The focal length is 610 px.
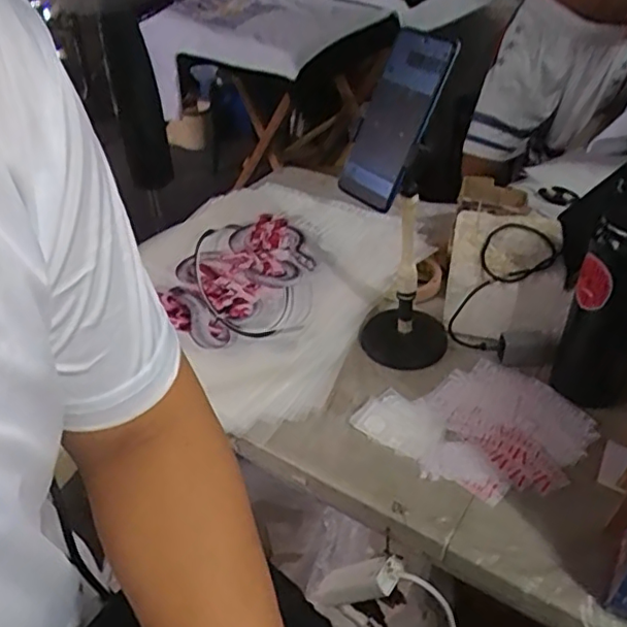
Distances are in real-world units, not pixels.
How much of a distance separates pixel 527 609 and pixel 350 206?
72.8 centimetres

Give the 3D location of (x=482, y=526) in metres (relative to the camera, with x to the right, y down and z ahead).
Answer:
(0.163, 0.206, 0.591)

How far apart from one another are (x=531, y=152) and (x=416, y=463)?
1.453 m

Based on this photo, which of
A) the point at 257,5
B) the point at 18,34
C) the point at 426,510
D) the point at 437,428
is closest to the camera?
the point at 18,34

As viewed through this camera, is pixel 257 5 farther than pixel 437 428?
Yes

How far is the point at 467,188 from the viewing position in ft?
3.330

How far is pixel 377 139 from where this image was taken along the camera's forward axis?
621mm

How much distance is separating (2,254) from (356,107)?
2.584m

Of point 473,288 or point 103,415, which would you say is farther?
point 473,288

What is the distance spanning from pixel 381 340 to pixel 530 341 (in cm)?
18.8

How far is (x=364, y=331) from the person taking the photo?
833 mm

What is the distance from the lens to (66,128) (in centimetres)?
24.5

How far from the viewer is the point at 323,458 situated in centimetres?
65.7

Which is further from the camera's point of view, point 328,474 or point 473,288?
point 473,288

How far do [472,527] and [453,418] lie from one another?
5.66 inches

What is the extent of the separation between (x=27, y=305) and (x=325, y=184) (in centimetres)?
97.7

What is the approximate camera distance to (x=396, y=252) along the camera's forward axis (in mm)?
1048

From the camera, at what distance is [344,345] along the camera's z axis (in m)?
0.821

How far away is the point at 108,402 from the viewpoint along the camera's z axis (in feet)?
1.022

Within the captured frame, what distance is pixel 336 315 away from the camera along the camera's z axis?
0.863 metres

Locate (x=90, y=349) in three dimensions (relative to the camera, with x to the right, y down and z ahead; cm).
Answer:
(-10.6, 1.7, 29.0)

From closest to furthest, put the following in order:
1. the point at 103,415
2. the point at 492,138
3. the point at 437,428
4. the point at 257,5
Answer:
the point at 103,415, the point at 437,428, the point at 492,138, the point at 257,5

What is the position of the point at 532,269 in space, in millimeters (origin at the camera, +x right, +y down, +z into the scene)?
(265, -53, 741)
